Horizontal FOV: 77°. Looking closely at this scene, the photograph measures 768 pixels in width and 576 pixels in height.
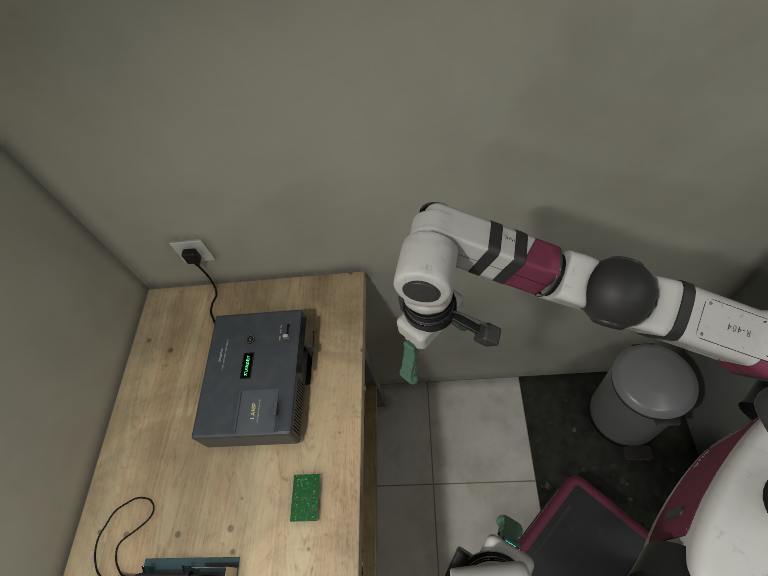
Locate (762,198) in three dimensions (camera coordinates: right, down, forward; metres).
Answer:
(0.845, -0.200, 1.075)

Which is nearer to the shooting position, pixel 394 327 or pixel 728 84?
pixel 728 84

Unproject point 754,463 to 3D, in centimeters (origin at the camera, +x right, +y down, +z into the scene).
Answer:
(40.9, 19.4, 53.2)

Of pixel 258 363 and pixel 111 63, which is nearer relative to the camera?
pixel 111 63

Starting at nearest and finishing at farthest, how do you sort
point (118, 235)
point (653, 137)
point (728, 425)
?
point (653, 137), point (118, 235), point (728, 425)

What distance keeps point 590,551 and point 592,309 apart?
1.164 metres

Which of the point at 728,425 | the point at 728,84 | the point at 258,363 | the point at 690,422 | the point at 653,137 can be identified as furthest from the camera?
the point at 690,422

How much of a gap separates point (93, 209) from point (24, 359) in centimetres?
35.2

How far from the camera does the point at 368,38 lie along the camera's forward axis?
0.758 metres

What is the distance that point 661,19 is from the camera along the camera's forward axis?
2.414 feet

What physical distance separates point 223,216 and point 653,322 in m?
0.901

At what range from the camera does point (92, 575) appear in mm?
984

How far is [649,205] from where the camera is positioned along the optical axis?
1091 mm

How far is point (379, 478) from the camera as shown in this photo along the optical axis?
1.819 meters

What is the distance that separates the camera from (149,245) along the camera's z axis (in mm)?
1203

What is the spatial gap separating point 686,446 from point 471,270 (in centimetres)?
161.2

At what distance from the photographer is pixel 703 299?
567 millimetres

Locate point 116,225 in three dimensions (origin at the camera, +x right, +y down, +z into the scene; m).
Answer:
(-0.632, -0.148, 1.137)

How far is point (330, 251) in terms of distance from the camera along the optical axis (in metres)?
1.230

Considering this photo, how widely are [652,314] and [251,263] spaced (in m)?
0.972

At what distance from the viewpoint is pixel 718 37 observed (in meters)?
0.760

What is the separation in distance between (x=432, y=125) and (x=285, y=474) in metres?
0.780

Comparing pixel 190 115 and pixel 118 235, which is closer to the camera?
pixel 190 115
